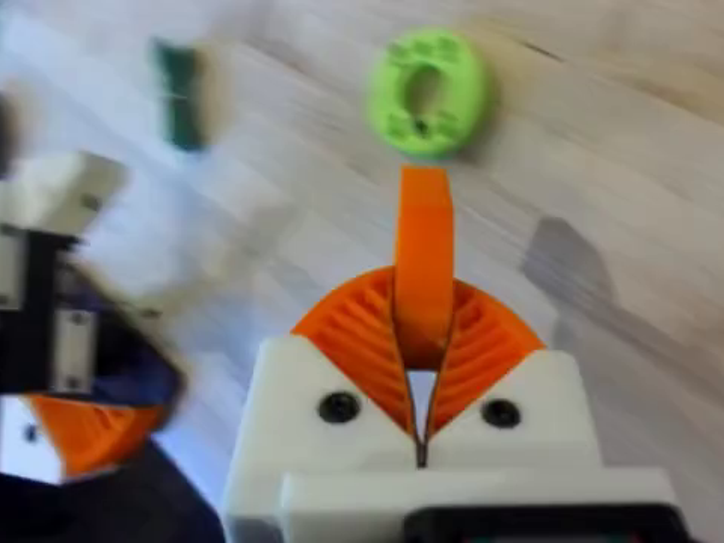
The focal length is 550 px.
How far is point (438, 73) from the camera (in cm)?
39.7
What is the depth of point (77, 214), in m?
0.324
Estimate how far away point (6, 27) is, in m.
0.653
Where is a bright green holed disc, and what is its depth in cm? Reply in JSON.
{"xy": [432, 91], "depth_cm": 40.0}
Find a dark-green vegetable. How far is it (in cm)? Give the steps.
Pixel: (180, 92)
Opposite edges: (175, 47), (189, 147)
Span in pixels = sqrt((189 - 175)**2 + (147 - 47)**2) = 101 px
Physical span ~ 9.2 cm
Depth = focal length * physical span / span in pixels = 550 * 9.2 / 101 = 50.1 cm
